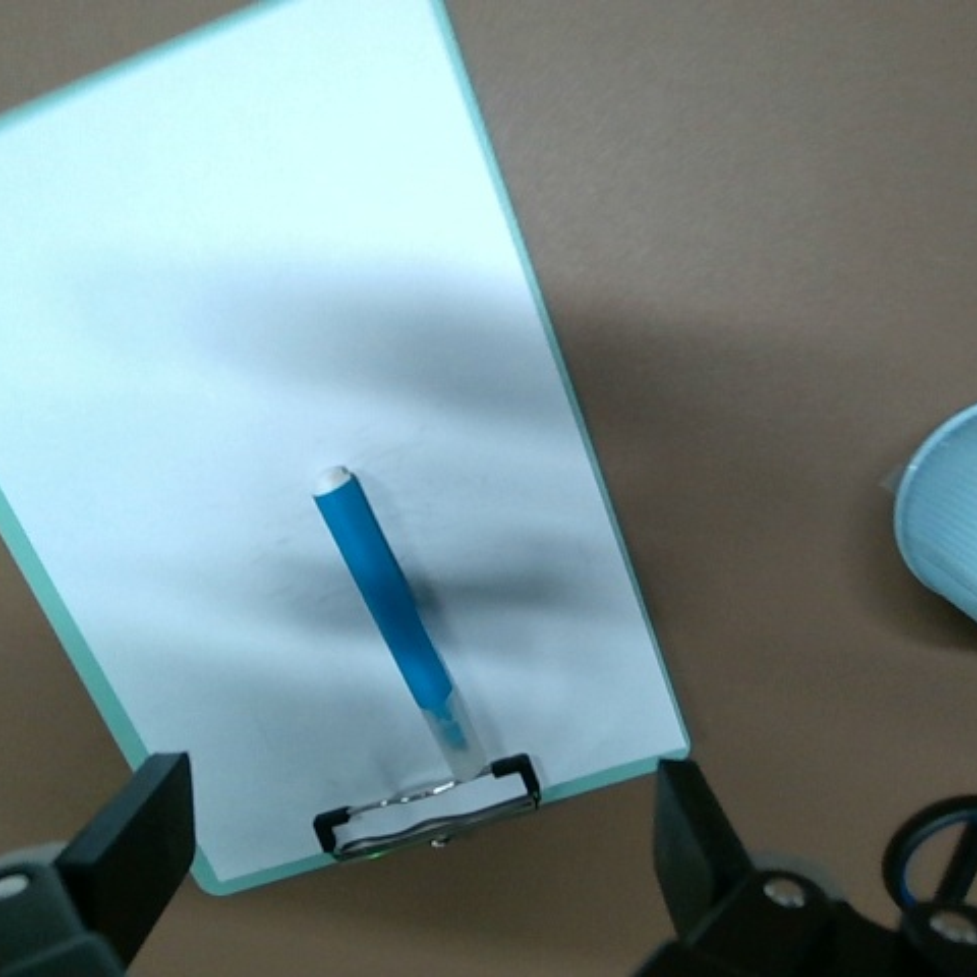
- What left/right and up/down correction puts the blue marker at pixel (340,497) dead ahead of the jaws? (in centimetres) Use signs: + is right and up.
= [-3.8, 4.4]
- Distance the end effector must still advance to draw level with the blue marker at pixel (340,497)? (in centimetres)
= 12.0
